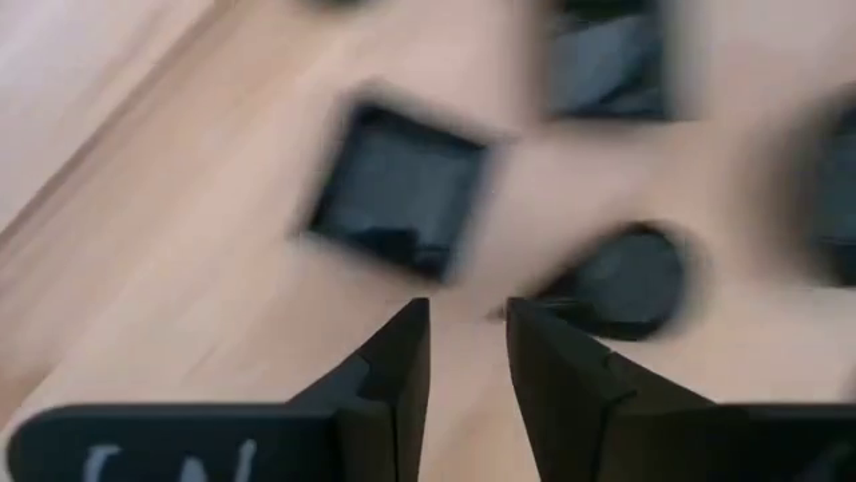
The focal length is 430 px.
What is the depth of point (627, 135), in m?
0.20
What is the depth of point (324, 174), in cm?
17.9
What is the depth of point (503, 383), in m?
0.19
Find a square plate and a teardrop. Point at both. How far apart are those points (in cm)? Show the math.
Square plate: at (403, 189), depth ~ 17.8 cm
Teardrop: at (629, 283), depth ~ 18.2 cm
Gap in the image plane ~ 10.3 cm
Depth gap = 18.2 - 17.8 = 0.4 cm
Straight-line distance = sqrt(gap in the image plane**2 + depth gap**2) = sqrt(10.3**2 + 0.4**2) = 10.3 cm
